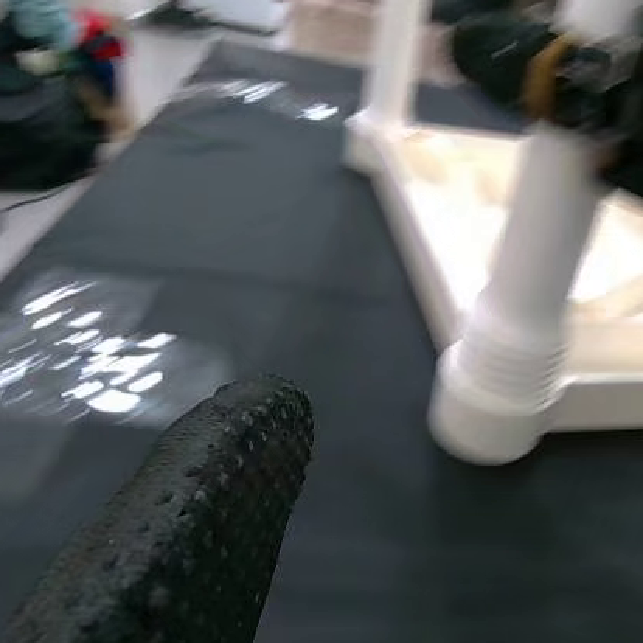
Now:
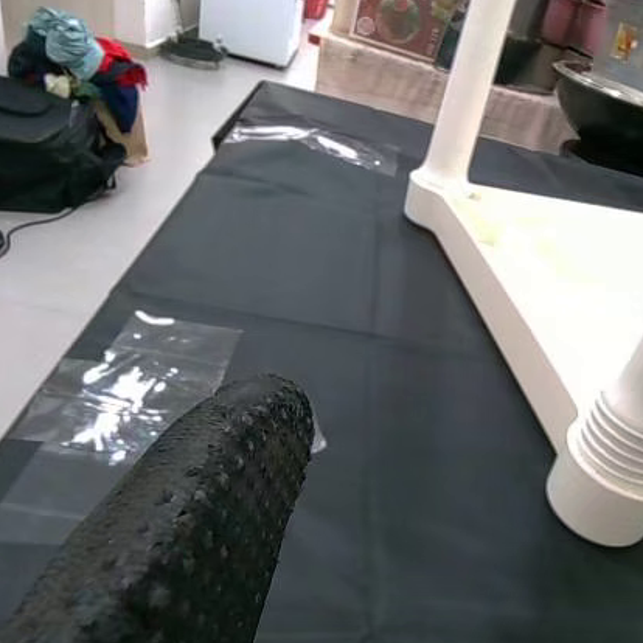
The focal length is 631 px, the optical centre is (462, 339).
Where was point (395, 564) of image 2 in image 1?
hidden
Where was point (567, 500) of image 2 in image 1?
[456, 422]
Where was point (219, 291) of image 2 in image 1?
[139, 246]
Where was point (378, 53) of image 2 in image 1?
[352, 6]
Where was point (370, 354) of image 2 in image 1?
[285, 298]
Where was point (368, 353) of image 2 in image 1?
[283, 297]
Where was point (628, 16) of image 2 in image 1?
out of view
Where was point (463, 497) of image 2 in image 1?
[356, 424]
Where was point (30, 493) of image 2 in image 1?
out of view
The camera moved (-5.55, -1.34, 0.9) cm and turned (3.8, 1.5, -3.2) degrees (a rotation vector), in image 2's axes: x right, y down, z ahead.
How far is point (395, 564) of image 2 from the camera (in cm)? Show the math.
Same point in image 1: hidden, so can't triangulate
Depth by eye ≈ 22.0 cm
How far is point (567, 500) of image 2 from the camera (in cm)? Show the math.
Same point in image 1: (456, 422)
Lens distortion: small
Corrected for the turn = (456, 422) rotated by (-3.8, -1.5, 3.2) degrees = (433, 464)
Shift in x = 433 − 567 = -134 px
Pixels from centre = 433 − 462 = -29 px
Depth = (focal length × move right − pixels from centre × move ahead) ÷ shift = (631 × (-5.55) − (-29) × 0.9) ÷ (-134) = (-3502.05 − (-26.1)) ÷ (-134) = -3475.95 ÷ (-134) = 25.9 cm
